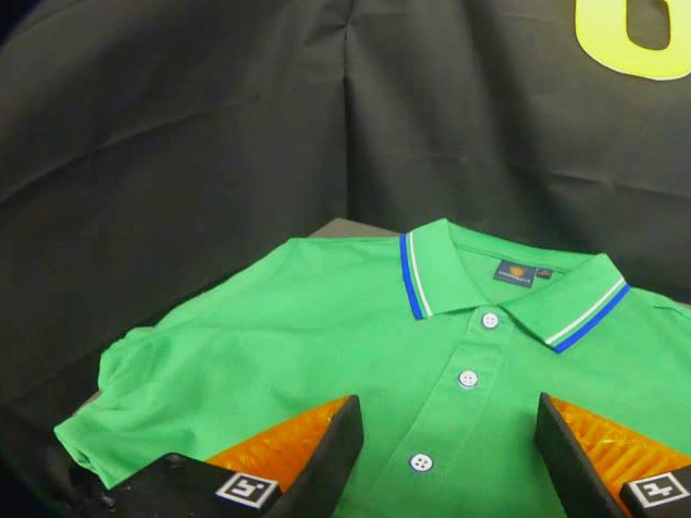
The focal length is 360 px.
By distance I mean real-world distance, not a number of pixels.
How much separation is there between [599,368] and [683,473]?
13.4cm

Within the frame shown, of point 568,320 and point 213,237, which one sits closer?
point 568,320

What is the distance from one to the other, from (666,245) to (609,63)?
0.48 metres

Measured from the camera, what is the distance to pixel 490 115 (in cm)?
65.1

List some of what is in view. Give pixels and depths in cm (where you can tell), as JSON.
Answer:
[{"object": "black cloth wall", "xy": [187, 96], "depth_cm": 52.8}, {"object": "grey tabletop", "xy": [344, 229]}]

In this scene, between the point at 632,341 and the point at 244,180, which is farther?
the point at 244,180

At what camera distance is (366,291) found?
255 mm

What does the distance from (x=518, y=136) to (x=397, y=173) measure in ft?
0.94

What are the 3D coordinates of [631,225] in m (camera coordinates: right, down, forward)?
(0.595, -0.088, 0.573)

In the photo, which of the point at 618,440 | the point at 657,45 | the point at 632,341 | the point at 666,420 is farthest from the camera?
the point at 657,45

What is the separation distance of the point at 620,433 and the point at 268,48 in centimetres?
76.7

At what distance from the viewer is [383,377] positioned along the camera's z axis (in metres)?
0.18

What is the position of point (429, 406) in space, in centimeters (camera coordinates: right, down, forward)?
(3.8, 8.6, 16.3)

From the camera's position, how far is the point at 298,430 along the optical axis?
0.382 feet

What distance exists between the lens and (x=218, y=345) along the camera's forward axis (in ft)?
0.70

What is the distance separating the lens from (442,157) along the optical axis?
736mm

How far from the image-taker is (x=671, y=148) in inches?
17.86

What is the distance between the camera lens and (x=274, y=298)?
0.857 feet
